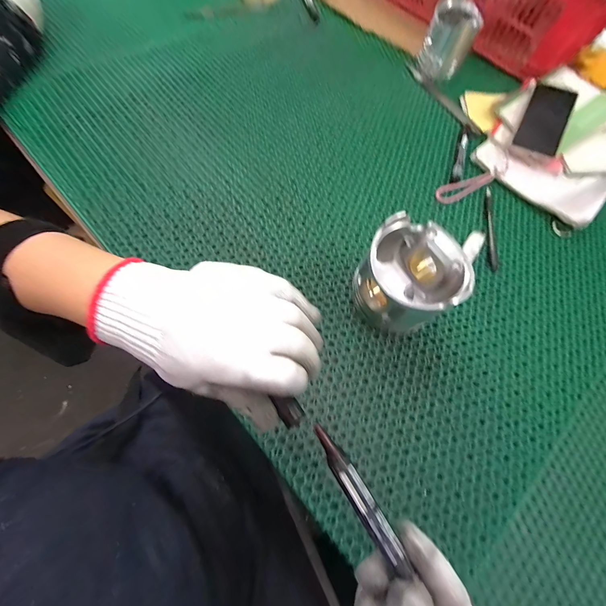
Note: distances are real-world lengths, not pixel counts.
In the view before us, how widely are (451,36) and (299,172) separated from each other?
1.328 feet

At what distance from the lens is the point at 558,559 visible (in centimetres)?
29.2

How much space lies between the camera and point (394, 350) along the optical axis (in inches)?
13.93

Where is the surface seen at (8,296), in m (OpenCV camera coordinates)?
(-0.195, -0.004, 0.186)

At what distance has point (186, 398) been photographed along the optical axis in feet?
1.501

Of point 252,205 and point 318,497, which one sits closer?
point 318,497

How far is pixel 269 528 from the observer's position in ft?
1.394

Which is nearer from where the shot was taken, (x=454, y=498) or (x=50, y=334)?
(x=50, y=334)

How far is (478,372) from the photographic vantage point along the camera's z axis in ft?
1.157

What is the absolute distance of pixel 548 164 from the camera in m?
0.476

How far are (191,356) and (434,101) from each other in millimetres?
647

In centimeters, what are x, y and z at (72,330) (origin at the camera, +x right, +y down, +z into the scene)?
(-18.3, 2.2, 22.2)

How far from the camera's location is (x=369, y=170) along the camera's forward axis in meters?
0.463

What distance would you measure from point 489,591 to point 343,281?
0.356 meters

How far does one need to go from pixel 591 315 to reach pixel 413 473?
0.346m

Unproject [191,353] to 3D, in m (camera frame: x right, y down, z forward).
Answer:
(-0.064, 0.029, 0.160)

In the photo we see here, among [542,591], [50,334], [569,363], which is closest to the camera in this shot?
[50,334]

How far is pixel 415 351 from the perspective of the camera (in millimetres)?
356

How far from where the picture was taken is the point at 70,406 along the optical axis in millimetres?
888

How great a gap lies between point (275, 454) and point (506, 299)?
37.1cm

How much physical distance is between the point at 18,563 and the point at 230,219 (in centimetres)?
37.0

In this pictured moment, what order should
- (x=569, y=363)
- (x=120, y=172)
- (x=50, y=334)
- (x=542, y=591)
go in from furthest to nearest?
(x=120, y=172)
(x=569, y=363)
(x=542, y=591)
(x=50, y=334)

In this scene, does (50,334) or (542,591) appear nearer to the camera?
(50,334)
